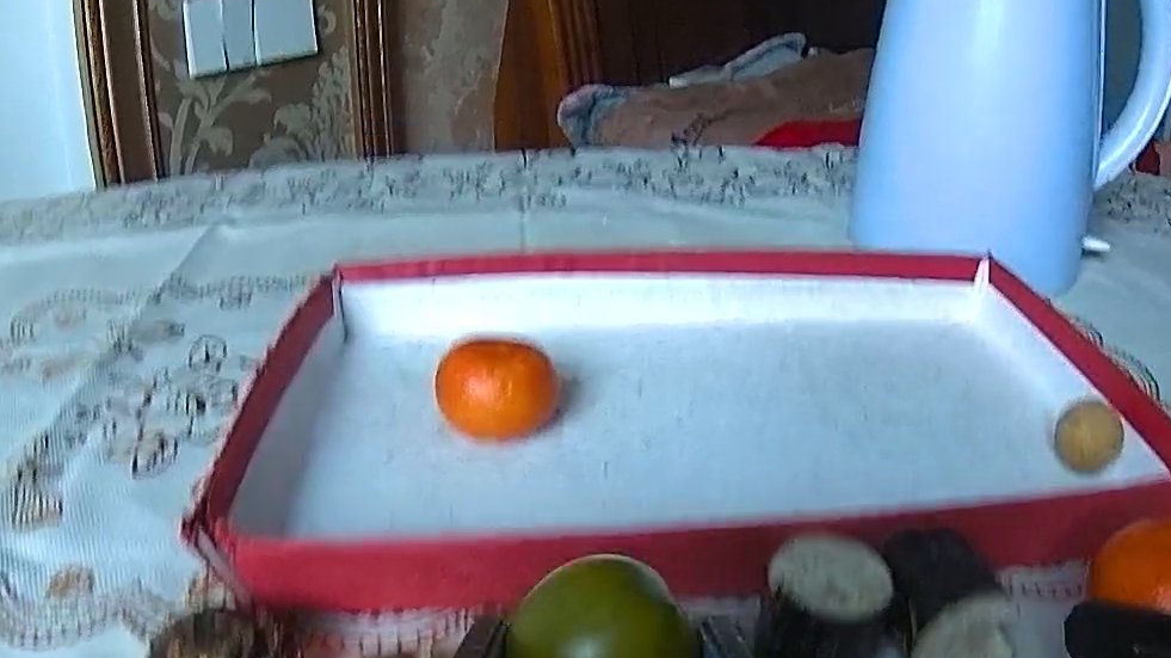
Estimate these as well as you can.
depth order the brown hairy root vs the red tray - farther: red tray
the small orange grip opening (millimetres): 47
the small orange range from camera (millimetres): 307
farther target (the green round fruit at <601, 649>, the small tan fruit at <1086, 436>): small tan fruit
